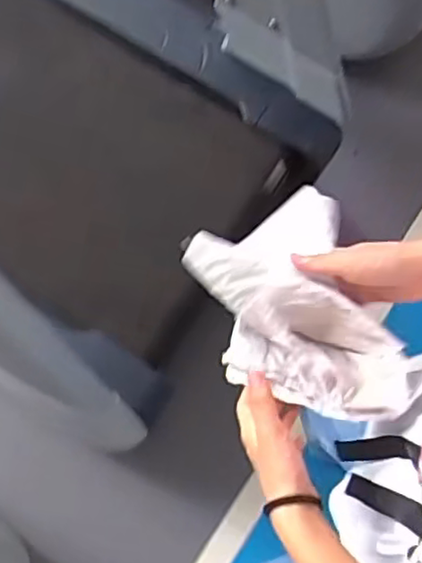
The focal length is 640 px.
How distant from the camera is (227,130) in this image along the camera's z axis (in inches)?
54.30

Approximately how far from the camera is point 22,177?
1.396 meters

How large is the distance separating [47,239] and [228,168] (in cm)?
42.1

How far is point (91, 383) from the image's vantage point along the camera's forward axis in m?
1.054

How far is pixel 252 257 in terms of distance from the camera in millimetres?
635

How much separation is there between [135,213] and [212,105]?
26.6cm

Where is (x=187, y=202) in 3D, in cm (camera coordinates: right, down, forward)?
(-5.6, -16.1, 145.5)

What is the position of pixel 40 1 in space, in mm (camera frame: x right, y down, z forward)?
(-356, -559, 1424)

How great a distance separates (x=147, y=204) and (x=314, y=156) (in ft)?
1.163

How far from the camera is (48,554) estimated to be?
126.9 cm

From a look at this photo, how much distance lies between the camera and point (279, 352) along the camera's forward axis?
653 millimetres

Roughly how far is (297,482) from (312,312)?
180 mm

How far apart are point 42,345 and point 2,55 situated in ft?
2.296

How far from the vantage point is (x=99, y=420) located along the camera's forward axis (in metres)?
1.118

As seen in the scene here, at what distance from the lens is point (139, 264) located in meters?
1.500

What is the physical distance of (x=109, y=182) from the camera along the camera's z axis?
143.2 centimetres

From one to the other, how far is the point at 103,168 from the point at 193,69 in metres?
0.262

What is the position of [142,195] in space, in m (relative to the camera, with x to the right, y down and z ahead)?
(-0.154, -0.176, 1.449)
